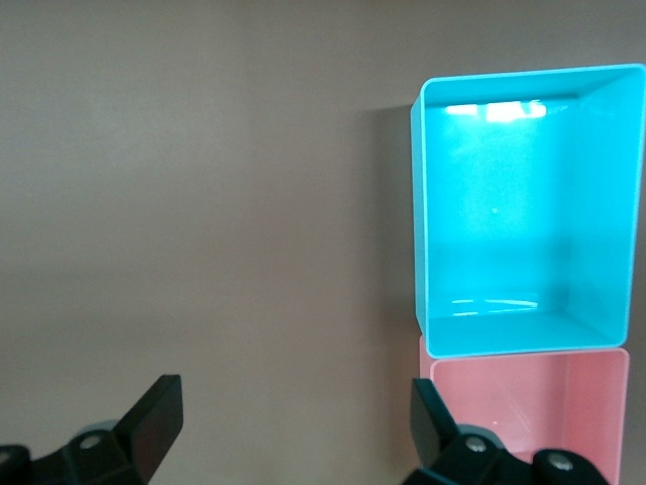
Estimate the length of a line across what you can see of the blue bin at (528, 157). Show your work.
Actual size ≈ 32.4 cm
Opposite edges: (527, 72), (534, 351)
Apparent size = sqrt((534 - 527)^2 + (351 - 72)^2) = 279 px
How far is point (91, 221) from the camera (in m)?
0.541
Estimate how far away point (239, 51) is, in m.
0.498
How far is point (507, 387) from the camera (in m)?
0.584
